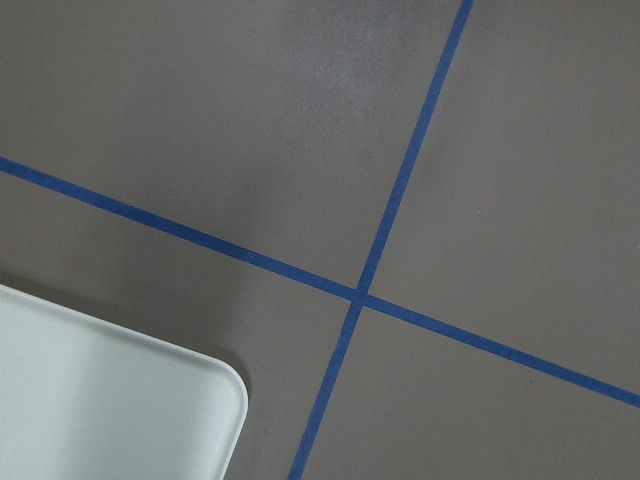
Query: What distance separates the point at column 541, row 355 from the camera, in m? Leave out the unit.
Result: 0.393
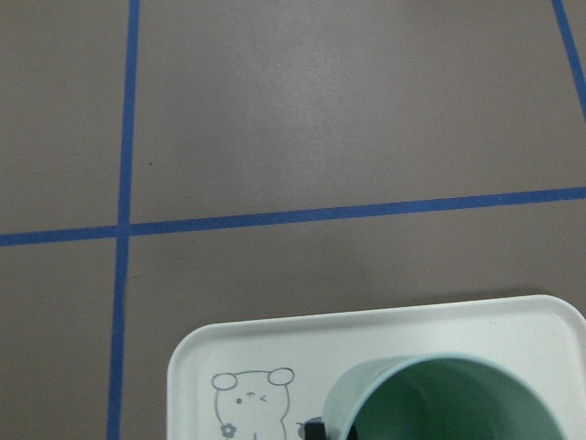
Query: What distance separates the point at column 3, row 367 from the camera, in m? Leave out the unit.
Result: 0.319
